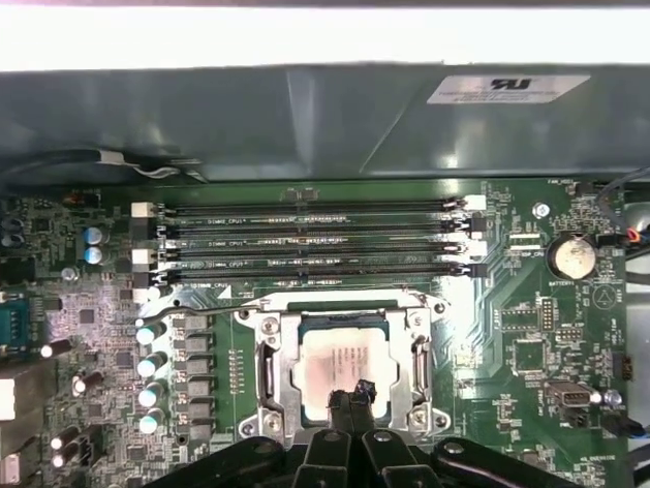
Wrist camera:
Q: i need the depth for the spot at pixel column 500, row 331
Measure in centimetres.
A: About 20.2 centimeters
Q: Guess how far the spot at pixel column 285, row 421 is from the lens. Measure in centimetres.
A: About 19.2 centimeters
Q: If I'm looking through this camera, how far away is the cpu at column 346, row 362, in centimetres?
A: About 19.1 centimeters
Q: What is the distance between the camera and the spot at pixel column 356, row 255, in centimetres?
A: About 19.8 centimeters
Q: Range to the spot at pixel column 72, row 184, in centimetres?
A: About 18.9 centimeters
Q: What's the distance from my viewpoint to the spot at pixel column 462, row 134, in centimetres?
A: About 12.7 centimeters
